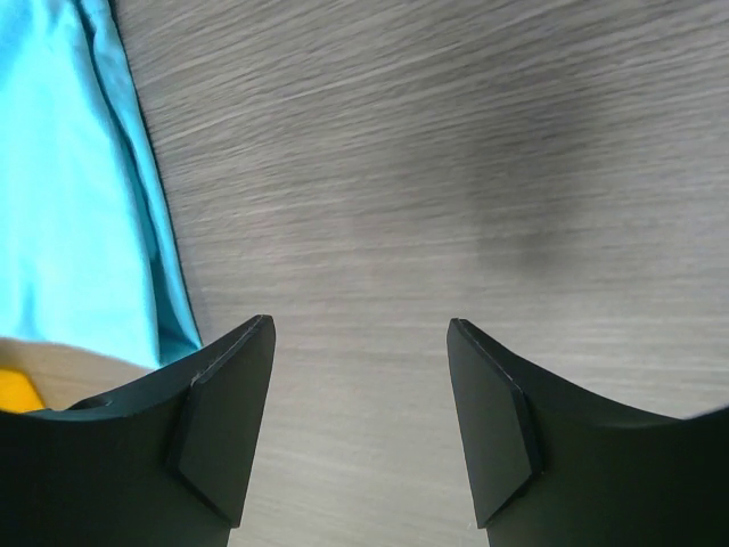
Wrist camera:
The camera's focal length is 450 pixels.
[INFO] point (188, 408) vs point (698, 333) farther: point (698, 333)
[INFO] less depth (point (34, 233) vs point (261, 267)): point (261, 267)
[INFO] proximity winner point (440, 70) vs point (181, 445): point (181, 445)
[INFO] direct distance point (698, 333)–point (34, 233) (mm): 350
